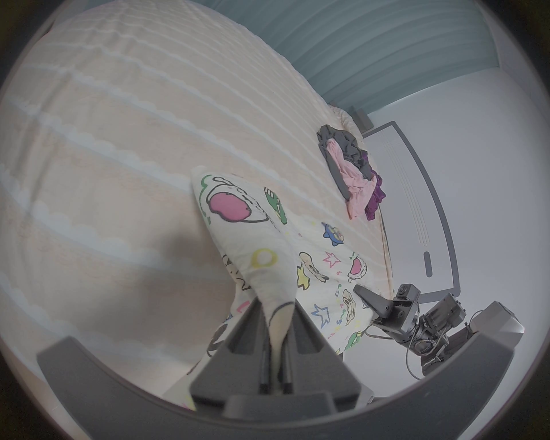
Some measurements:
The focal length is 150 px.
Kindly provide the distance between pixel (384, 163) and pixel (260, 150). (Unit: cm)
I'd say 127 cm.
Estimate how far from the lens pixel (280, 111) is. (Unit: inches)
Close to 13 in.
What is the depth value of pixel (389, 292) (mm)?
Somewhere near 727 mm.
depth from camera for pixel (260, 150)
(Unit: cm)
The camera is 23 cm from pixel (260, 150).
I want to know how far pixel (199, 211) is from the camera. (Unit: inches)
About 5 in.
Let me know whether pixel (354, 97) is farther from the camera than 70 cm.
yes
